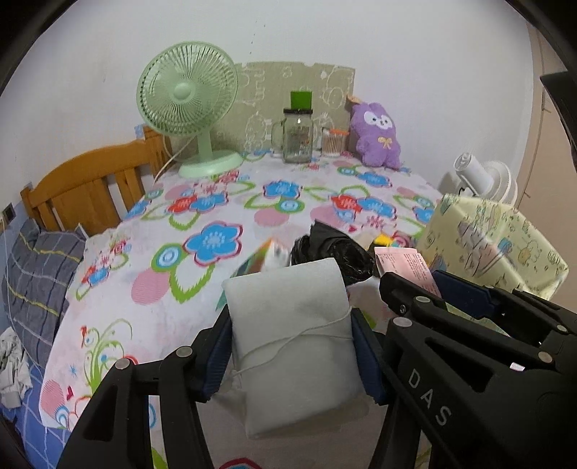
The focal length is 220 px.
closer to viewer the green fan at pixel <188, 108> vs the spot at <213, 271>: The spot at <213, 271>
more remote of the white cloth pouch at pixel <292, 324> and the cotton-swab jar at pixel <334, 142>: The cotton-swab jar
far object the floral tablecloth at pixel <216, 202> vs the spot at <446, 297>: The floral tablecloth at pixel <216, 202>
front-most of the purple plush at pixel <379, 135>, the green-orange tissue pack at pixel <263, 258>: The green-orange tissue pack
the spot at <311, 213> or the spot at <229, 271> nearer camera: The spot at <229, 271>
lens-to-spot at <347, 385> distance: 3.2 inches
